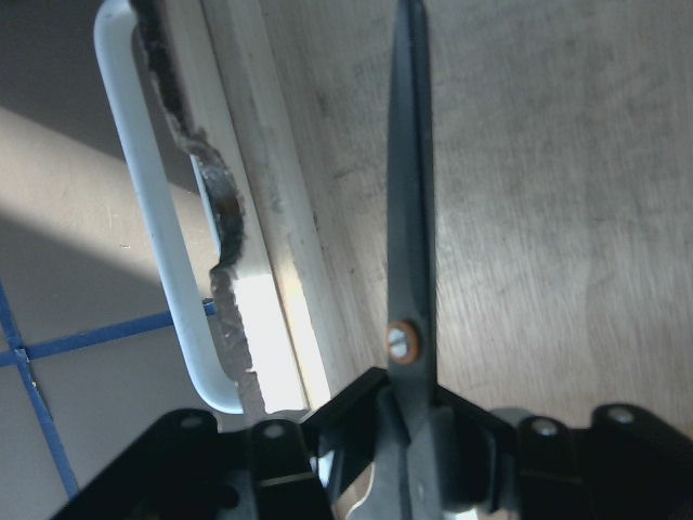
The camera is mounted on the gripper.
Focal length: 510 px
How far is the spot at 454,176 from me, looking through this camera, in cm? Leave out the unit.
20.5
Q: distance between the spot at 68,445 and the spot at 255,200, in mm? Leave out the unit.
276
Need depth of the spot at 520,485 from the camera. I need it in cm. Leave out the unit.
8.4
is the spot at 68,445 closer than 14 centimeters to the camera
no
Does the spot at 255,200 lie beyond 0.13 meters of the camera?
yes
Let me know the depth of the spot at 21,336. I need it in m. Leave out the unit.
0.337
